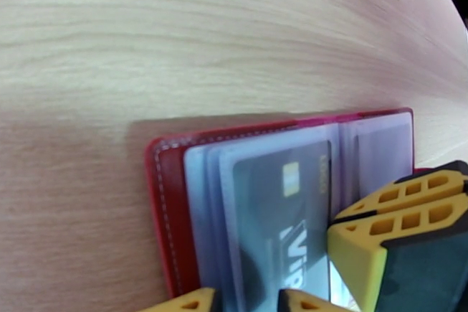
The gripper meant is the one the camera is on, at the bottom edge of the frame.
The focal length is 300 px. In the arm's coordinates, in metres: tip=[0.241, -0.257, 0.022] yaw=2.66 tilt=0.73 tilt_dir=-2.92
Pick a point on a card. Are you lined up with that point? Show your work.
Card: pixel (277, 228)
Where the gripper would land if lowered vertically: (242, 293)
Error right in the picture ~ 0.013 m
Error up in the picture ~ 0.022 m
Picture right, in the arm's axes = (cos(yaw), sin(yaw)) = (cos(2.66), sin(2.66)) = (-0.886, 0.463)
Picture up, in the arm's axes = (-sin(yaw), cos(yaw)) = (-0.463, -0.886)
Move = error right * picture right + error up * picture up = 0.013 * (-0.886, 0.463) + 0.022 * (-0.463, -0.886) = (-0.022, -0.013) m
Goal = tip + move = (0.241, -0.257) + (-0.022, -0.013) = (0.219, -0.270) m
Distance to move = sqrt((-0.022)**2 + (-0.013)**2) = 0.026 m
Lined up (within 0.02 m)? 0.026 >= 0.02, so no
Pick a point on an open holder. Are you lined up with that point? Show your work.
Open holder: pixel (163, 214)
Where the gripper would land if lowered vertically: (242, 293)
Error right in the picture ~ -0.025 m
Error up in the picture ~ 0.030 m
Picture right, in the arm's axes = (cos(yaw), sin(yaw)) = (cos(2.66), sin(2.66)) = (-0.886, 0.463)
Picture up, in the arm's axes = (-sin(yaw), cos(yaw)) = (-0.463, -0.886)
Move = error right * picture right + error up * picture up = -0.025 * (-0.886, 0.463) + 0.030 * (-0.463, -0.886) = (0.008, -0.038) m
Goal = tip + move = (0.241, -0.257) + (0.008, -0.038) = (0.249, -0.295) m
Distance to move = sqrt(0.008**2 + (-0.038)**2) = 0.039 m
Lined up (within 0.02 m)? 0.039 >= 0.02, so no
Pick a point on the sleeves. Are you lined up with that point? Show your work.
Sleeves: pixel (206, 214)
Where the gripper would land if lowered vertically: (242, 293)
Error right in the picture ~ -0.014 m
Error up in the picture ~ 0.030 m
Picture right, in the arm's axes = (cos(yaw), sin(yaw)) = (cos(2.66), sin(2.66)) = (-0.886, 0.463)
Picture up, in the arm's axes = (-sin(yaw), cos(yaw)) = (-0.463, -0.886)
Move = error right * picture right + error up * picture up = -0.014 * (-0.886, 0.463) + 0.030 * (-0.463, -0.886) = (-0.001, -0.033) m
Goal = tip + move = (0.241, -0.257) + (-0.001, -0.033) = (0.240, -0.290) m
Distance to move = sqrt((-0.001)**2 + (-0.033)**2) = 0.033 m
Lined up (within 0.02 m)? 0.033 >= 0.02, so no
